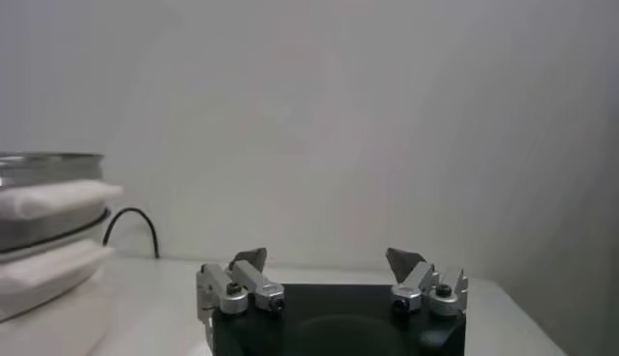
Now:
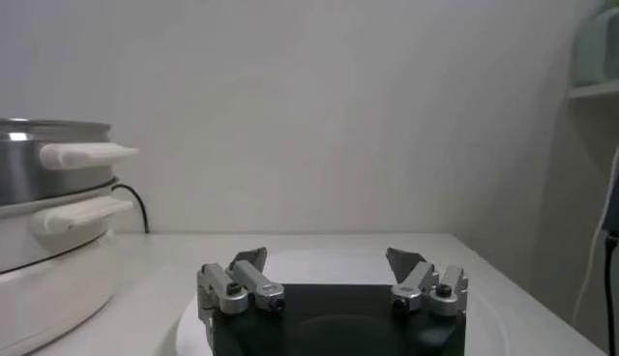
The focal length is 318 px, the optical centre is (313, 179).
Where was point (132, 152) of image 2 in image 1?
[114, 191]
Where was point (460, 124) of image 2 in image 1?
[508, 154]
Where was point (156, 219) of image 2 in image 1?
[165, 243]
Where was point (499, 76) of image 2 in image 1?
[559, 99]
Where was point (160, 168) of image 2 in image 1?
[170, 191]
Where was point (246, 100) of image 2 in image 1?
[261, 121]
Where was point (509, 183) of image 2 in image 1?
[568, 226]
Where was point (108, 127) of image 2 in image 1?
[101, 157]
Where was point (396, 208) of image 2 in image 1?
[426, 248]
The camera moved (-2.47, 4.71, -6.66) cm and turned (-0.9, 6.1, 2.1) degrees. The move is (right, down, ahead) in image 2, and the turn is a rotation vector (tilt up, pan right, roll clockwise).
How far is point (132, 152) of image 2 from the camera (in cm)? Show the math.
Match in image 1: (114, 191)
Lens distortion: small
With the camera's turn undone = (114, 191) rotated by (0.9, -6.1, -2.1) degrees = (64, 195)
Parallax in x = 64 - 132 = -68 px
Pixels from centre = 64 - 313 = -249 px
Depth = (focal length * move right - pixels from centre * move ahead) / parallax = (318 * (-2.47) - (-249) * (-6.66)) / (-68) = (-785.46 - 1658.34) / (-68) = -2443.8 / (-68) = 35.9 cm
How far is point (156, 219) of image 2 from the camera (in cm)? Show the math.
Match in image 1: (165, 243)
Lens distortion: small
With the camera's turn undone = (165, 243) rotated by (0.9, -6.1, -2.1) degrees = (125, 248)
Parallax in x = 125 - 156 = -31 px
Pixels from centre = 125 - 313 = -188 px
Depth = (focal length * move right - pixels from centre * move ahead) / parallax = (318 * (-2.47) - (-188) * (-6.66)) / (-31) = (-785.46 - 1252.08) / (-31) = -2037.54 / (-31) = 65.7 cm
